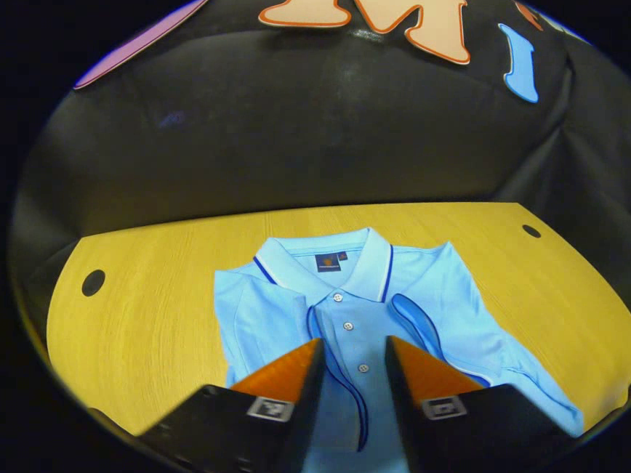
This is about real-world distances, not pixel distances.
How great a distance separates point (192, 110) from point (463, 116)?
1.294 ft

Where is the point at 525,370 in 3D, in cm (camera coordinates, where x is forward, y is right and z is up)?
(11.3, 19.1, -14.5)

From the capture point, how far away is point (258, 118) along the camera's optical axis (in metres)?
0.246

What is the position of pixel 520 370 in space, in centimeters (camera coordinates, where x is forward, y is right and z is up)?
(11.5, 18.2, -14.1)

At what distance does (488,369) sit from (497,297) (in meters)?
0.115

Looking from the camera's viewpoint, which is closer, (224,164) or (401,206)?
(224,164)

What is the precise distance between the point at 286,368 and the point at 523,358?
224mm

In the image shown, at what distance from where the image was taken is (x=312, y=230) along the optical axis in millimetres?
309

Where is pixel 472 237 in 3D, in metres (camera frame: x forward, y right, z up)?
(0.302, 0.241, 0.000)

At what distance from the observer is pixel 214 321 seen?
188mm

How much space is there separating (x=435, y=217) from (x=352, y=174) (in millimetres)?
161

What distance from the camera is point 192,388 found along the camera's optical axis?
129 mm

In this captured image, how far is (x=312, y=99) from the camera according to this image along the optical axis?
24.3 centimetres

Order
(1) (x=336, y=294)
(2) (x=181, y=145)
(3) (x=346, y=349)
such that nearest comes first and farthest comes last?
1. (3) (x=346, y=349)
2. (1) (x=336, y=294)
3. (2) (x=181, y=145)

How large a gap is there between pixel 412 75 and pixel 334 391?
1.359ft

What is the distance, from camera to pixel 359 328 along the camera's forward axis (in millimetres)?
186

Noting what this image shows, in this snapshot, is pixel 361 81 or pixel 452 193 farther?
pixel 452 193

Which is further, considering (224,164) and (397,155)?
(397,155)

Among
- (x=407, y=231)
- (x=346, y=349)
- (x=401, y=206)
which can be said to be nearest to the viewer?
(x=346, y=349)

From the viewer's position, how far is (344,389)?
139 mm

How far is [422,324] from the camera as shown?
168mm

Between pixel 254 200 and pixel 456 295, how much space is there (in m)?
0.293

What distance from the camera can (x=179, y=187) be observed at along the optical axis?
281 millimetres
